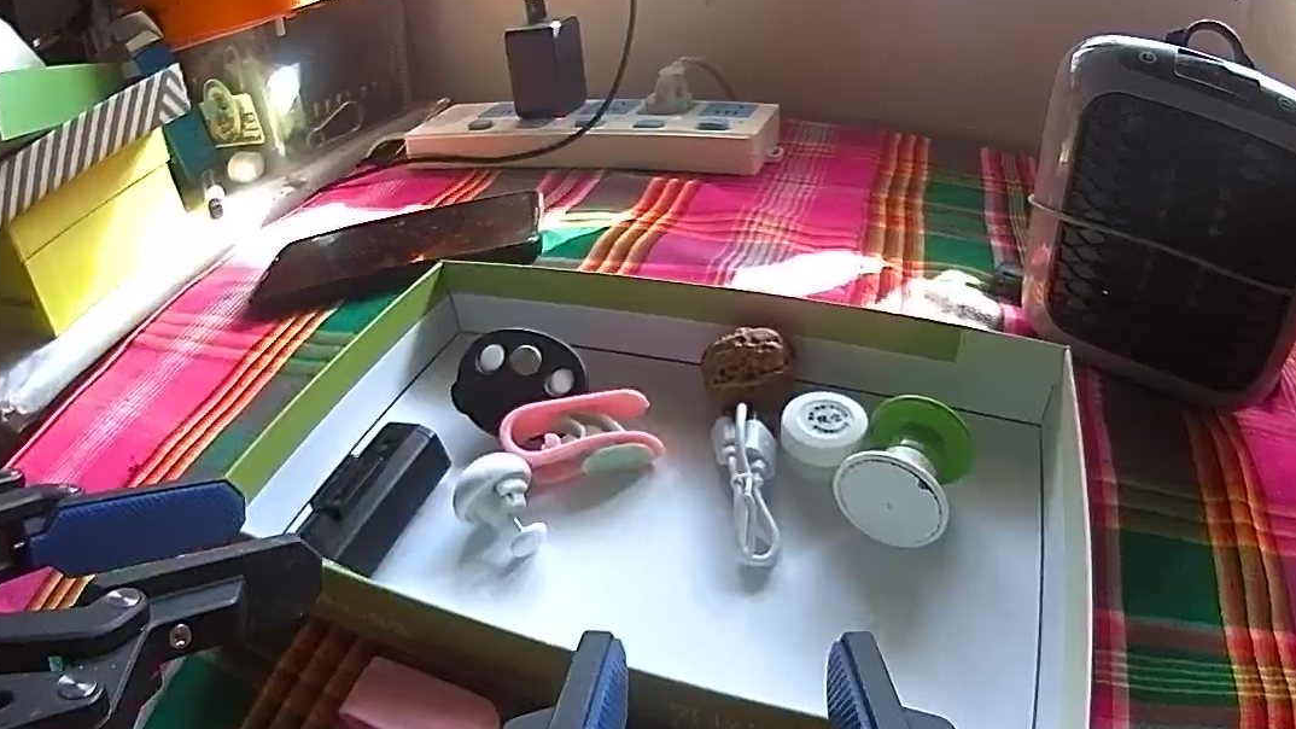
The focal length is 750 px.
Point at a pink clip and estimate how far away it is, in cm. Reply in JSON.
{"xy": [574, 433], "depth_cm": 23.4}
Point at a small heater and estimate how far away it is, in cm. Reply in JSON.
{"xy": [1191, 182], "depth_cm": 20.6}
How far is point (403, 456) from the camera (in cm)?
21.9
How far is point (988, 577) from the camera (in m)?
0.205
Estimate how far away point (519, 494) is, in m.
0.216
